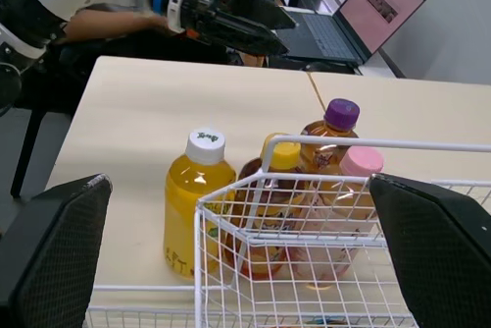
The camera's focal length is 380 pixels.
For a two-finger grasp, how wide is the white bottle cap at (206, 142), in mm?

29 mm

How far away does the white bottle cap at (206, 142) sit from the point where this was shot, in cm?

29.2 cm

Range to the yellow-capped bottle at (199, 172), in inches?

11.8 in

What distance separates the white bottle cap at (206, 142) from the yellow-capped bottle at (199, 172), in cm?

2.5 cm

